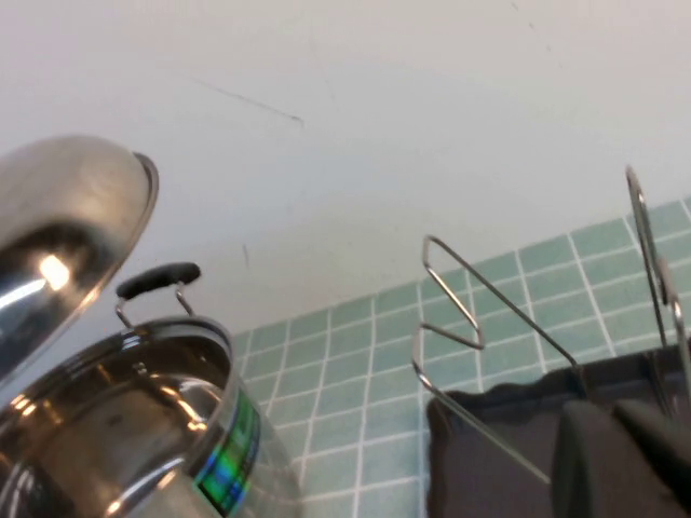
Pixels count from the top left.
Prompt: i need the depth for the spot at (629, 385)
Response: Close to 17.5 inches.

Prompt: Calculate the distance from the spot at (300, 135) to the spot at (601, 378).
Response: Estimated: 12.4 inches.

Prompt: How far is the spot at (300, 135) from where the picture was taken?
Response: Its depth is about 22.7 inches.

Prompt: Which one is more distant from the lens: the spot at (674, 441) or the spot at (601, 378)?
Response: the spot at (601, 378)

Prompt: what depth is the spot at (342, 30) at
Response: Close to 20.6 inches.

Prompt: Find the depth of the spot at (367, 208).
Response: About 24.0 inches.

